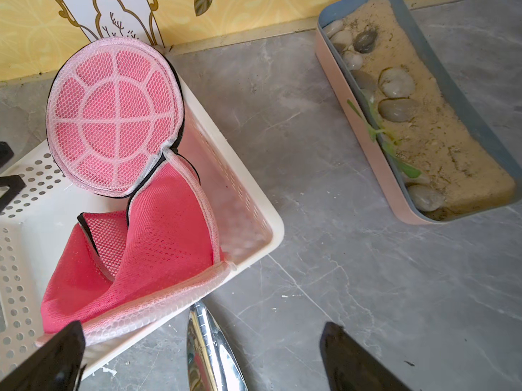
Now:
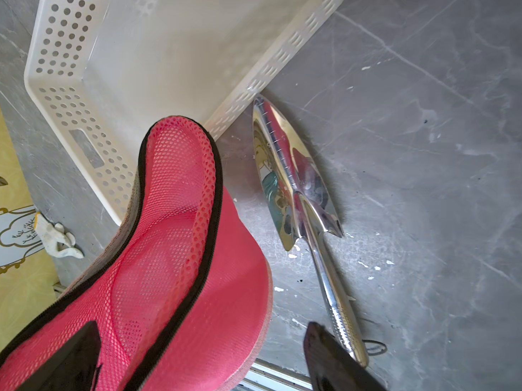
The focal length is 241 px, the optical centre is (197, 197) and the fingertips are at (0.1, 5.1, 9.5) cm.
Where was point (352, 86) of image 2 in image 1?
[275, 308]
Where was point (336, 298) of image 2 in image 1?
out of view
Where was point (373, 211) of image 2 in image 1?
out of view
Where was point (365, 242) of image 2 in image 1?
out of view
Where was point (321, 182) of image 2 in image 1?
out of view
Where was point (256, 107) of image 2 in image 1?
[193, 309]
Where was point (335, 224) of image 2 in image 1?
out of view
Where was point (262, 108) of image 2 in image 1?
[198, 310]
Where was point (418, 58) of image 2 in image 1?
[318, 300]
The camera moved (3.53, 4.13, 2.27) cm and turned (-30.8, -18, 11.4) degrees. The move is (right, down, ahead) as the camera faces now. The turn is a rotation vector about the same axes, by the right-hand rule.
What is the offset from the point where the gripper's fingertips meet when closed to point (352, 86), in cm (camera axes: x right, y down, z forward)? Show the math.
Match in image 1: (275, 308)
Lens distortion: small, but non-square pixels can throw off triangulation
Depth by eye ≈ 22.4 cm
Right of the camera ≈ 14.4 cm
Down from the camera ≈ -9.7 cm
From the fingertips = (right, down, depth) − fingertips = (14.4, -9.7, 22.4) − (0.1, 5.1, 9.5) = (14.3, -14.8, 12.9) cm
Between the fingers? no
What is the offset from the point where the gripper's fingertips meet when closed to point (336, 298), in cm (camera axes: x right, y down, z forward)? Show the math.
Match in image 1: out of view, so can't triangulate
Depth by eye ≈ 26.7 cm
Right of the camera ≈ 15.4 cm
Down from the camera ≈ 10.4 cm
From the fingertips = (right, down, depth) − fingertips = (15.4, 10.4, 26.7) − (0.1, 5.1, 9.5) = (15.3, 5.3, 17.2) cm
Between the fingers? no
